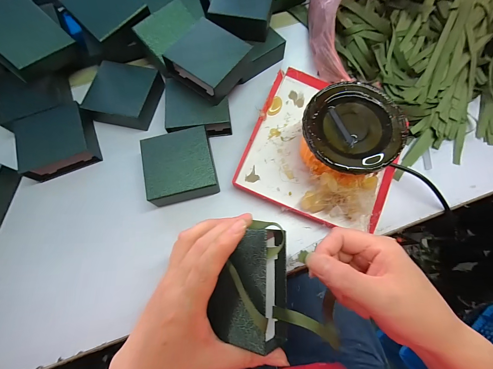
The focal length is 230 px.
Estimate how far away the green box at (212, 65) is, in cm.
34.0
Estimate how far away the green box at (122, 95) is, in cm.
36.1
